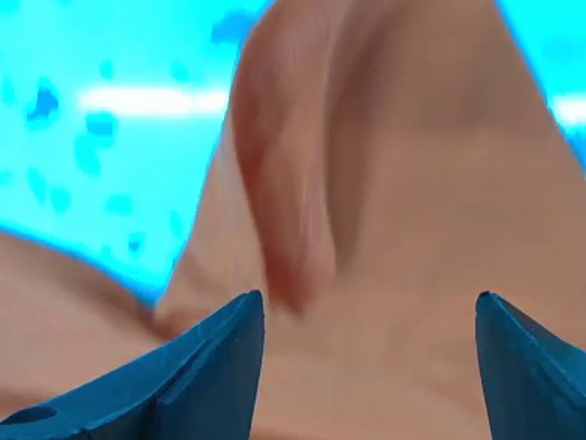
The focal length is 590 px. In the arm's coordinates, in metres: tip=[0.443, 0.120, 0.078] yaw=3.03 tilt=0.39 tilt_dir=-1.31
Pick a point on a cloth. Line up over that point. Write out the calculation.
Cloth: pixel (393, 178)
Spot straight below the gripper: (398, 195)
Gap right in the image: about -0.002 m
Gap up in the image: about 0.006 m
Image right, in the arm's axes = (cos(yaw), sin(yaw)) = (cos(3.03), sin(3.03)) = (-0.994, 0.111)
Image up, in the arm's axes = (-sin(yaw), cos(yaw)) = (-0.111, -0.994)
Move = gap right * image right + gap up * image up = -0.002 * (-0.994, 0.111) + 0.006 * (-0.111, -0.994) = (0.001, -0.006) m
Goal = tip + move = (0.443, 0.120) + (0.001, -0.006) = (0.444, 0.114) m
Length of the move = sqrt(0.001^2 + (-0.006)^2) = 0.006 m
Lined up before moving (within 0.02 m)? 0.006 < 0.02, so yes
